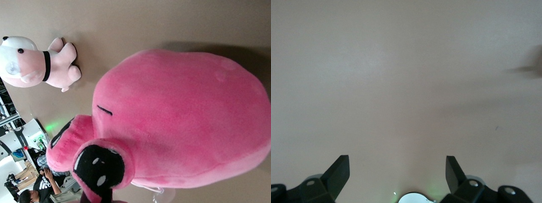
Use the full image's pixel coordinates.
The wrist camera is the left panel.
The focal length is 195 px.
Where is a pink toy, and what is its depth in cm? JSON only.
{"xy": [185, 115], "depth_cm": 15.5}
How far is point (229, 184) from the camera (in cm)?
30.4
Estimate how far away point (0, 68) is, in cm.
40.5
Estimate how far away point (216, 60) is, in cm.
17.9
